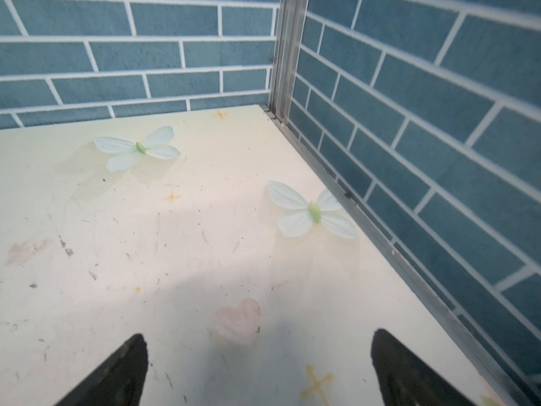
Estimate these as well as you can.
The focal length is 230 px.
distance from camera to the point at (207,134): 34.5 cm.
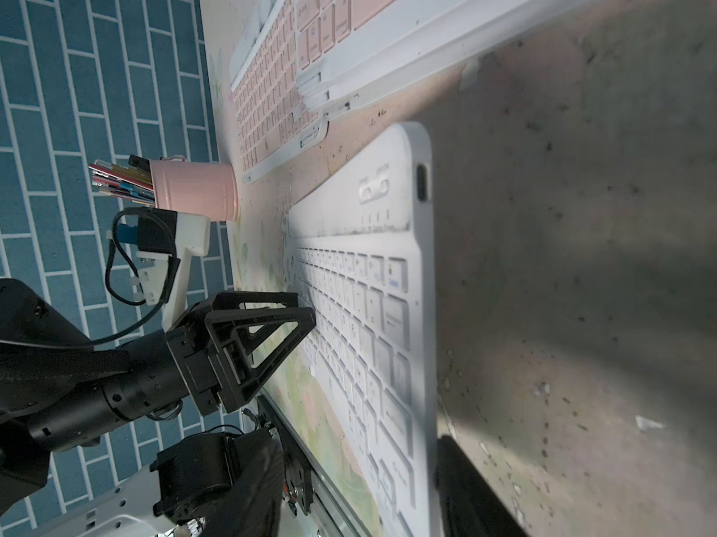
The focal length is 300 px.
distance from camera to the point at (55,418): 19.7 cm.
